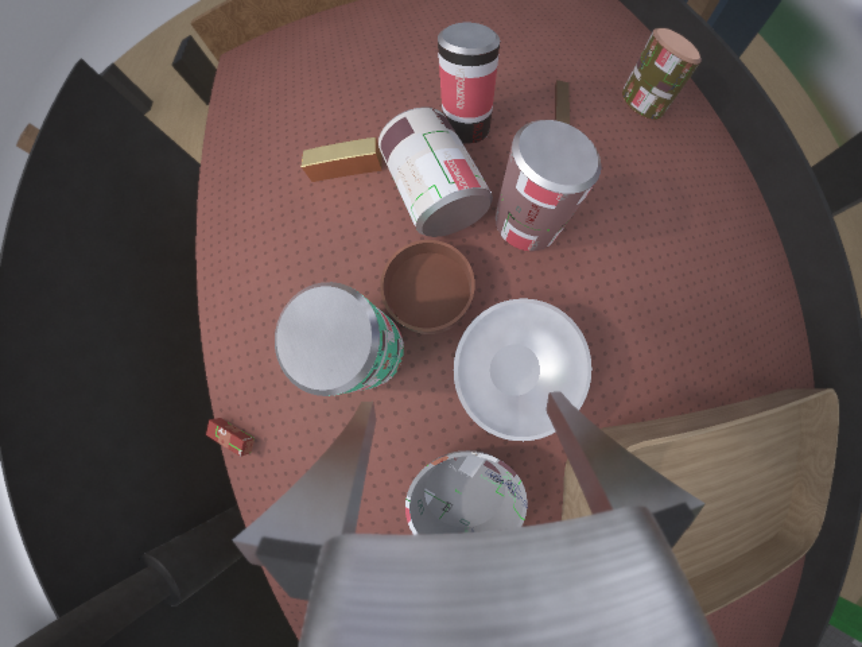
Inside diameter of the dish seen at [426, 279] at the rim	76 millimetres
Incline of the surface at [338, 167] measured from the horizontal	90 deg
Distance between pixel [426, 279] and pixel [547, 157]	157 millimetres
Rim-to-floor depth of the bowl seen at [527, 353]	45 millimetres
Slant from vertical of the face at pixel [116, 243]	0 deg
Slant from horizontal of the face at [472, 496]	0 deg
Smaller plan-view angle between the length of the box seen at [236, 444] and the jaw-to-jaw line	21 deg
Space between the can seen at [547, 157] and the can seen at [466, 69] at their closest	75 millimetres
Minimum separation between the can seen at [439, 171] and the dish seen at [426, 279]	6 millimetres
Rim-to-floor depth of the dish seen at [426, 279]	25 millimetres
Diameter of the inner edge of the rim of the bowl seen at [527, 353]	106 millimetres
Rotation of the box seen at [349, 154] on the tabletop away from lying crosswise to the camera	4 deg
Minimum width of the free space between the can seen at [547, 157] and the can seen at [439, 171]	6 millimetres
